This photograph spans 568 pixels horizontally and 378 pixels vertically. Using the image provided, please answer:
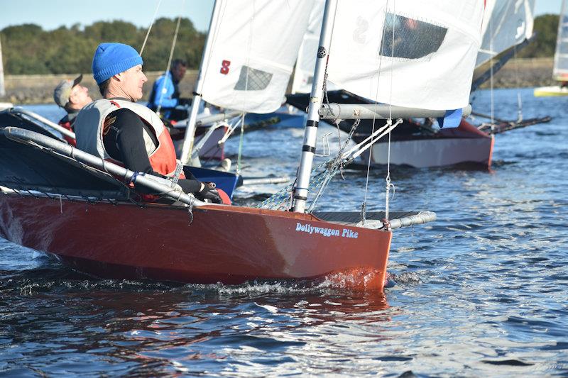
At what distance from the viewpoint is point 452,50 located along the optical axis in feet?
21.5

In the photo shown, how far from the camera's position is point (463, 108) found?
701 centimetres

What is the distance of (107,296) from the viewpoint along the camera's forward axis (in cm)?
594

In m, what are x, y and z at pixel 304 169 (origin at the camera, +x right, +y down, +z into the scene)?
(0.14, -0.14, 5.82)

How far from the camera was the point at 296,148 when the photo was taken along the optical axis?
20391mm

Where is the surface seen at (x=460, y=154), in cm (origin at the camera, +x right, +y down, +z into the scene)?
(303, -58, 1463)

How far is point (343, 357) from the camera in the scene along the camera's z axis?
4578mm

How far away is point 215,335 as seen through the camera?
500cm

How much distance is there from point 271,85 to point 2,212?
473 centimetres

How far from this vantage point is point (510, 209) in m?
9.94

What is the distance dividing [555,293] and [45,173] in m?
3.63

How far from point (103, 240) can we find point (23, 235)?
1.02 m

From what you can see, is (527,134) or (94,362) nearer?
(94,362)

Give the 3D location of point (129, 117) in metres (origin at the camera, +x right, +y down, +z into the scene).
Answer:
(-0.98, -0.45, 5.40)

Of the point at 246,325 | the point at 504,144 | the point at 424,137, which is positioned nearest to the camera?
the point at 246,325

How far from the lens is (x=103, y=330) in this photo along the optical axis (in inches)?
201

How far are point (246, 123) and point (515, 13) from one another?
565 cm

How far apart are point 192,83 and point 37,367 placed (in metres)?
74.5

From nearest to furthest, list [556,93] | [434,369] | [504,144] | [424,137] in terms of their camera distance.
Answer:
[434,369] < [424,137] < [504,144] < [556,93]

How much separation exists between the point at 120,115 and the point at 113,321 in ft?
4.25

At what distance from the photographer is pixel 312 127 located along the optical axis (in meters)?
5.83

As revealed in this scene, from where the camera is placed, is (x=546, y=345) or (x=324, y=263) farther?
(x=324, y=263)

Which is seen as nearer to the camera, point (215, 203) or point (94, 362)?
point (94, 362)
